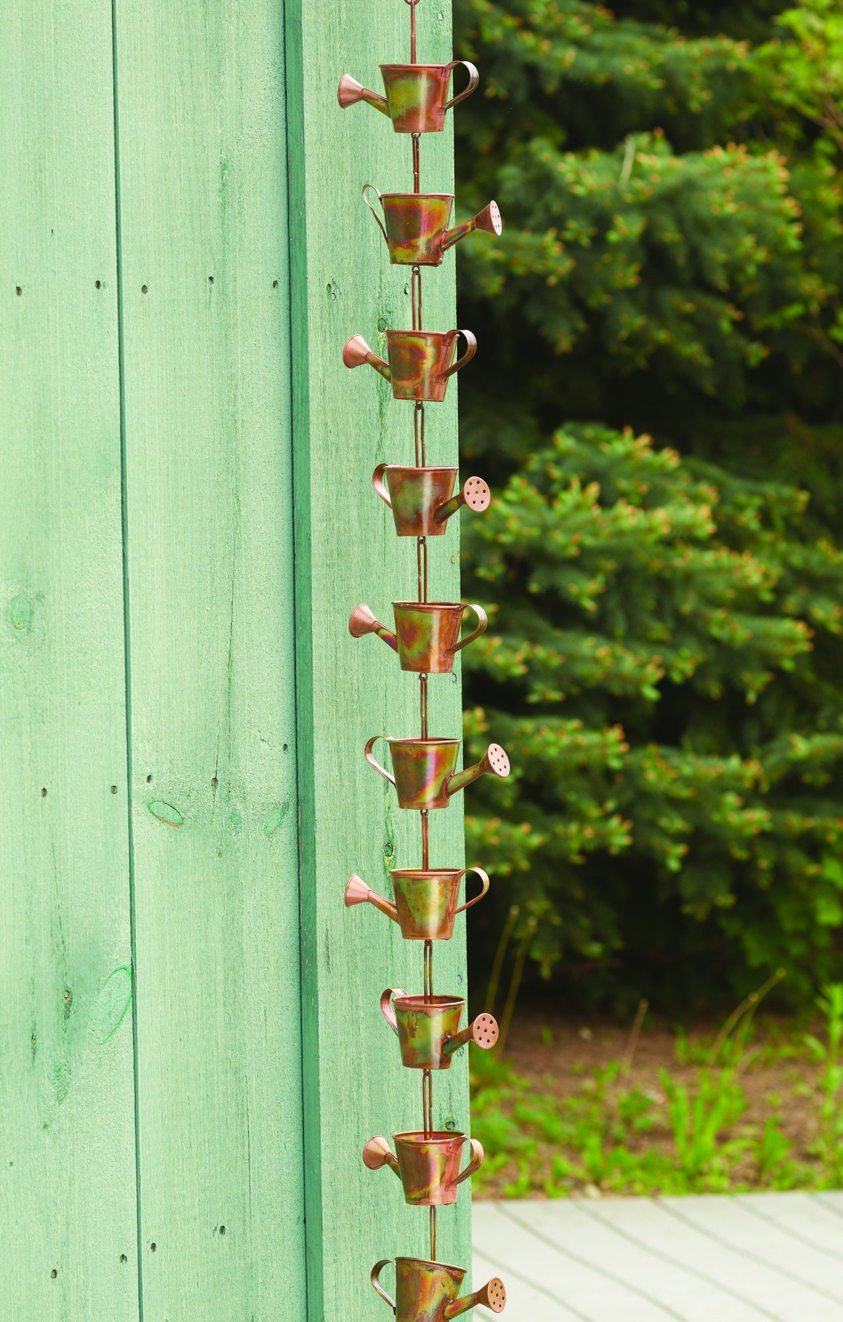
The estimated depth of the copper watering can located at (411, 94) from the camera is 2.2m.
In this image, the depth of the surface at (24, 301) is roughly 2.2m.
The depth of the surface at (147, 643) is 2.3m.
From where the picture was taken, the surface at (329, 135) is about 2.4m away.
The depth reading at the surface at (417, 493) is 2.2m.
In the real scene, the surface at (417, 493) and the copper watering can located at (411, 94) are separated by 0.4m, point to point.
